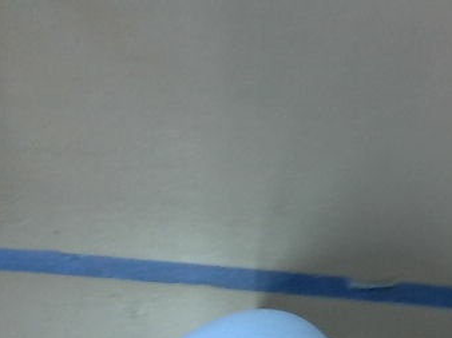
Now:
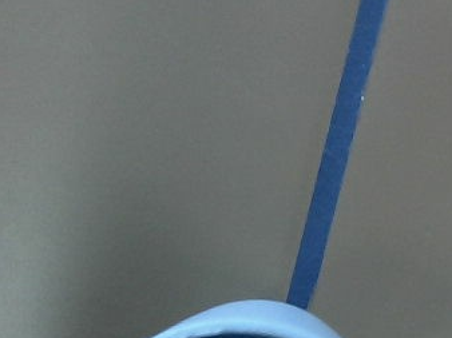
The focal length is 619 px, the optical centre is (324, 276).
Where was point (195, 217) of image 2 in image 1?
out of view
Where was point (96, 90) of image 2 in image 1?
out of view
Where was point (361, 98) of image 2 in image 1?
out of view
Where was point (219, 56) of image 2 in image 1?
out of view
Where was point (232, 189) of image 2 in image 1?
out of view
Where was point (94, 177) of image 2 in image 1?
out of view
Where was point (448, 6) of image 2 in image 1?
out of view
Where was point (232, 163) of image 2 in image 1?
out of view
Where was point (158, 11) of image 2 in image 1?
out of view
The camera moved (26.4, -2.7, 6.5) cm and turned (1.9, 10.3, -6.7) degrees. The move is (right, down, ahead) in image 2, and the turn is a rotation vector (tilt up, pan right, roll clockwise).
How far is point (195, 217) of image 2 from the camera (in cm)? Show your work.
Same point in image 1: out of view, so can't triangulate
Depth by eye ≈ 23.8 cm
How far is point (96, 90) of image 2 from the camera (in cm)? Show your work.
Same point in image 1: out of view, so can't triangulate
Depth by eye ≈ 23.0 cm
